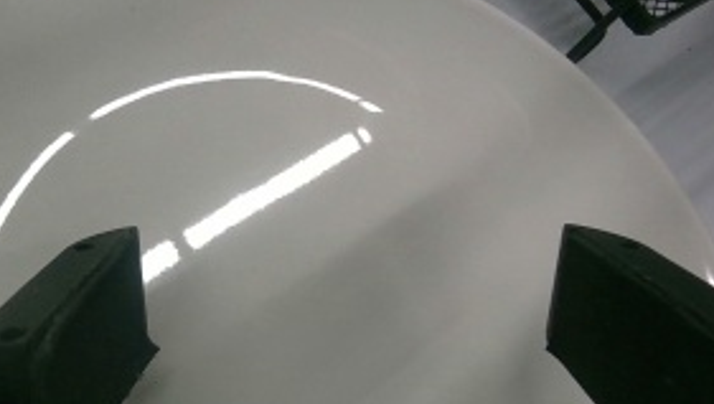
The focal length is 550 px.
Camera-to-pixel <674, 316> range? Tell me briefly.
I'd say 7.4 centimeters.
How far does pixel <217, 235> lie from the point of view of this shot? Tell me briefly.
Its depth is about 13.1 centimeters.
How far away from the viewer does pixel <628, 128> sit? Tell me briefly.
The depth is 15.0 centimeters.
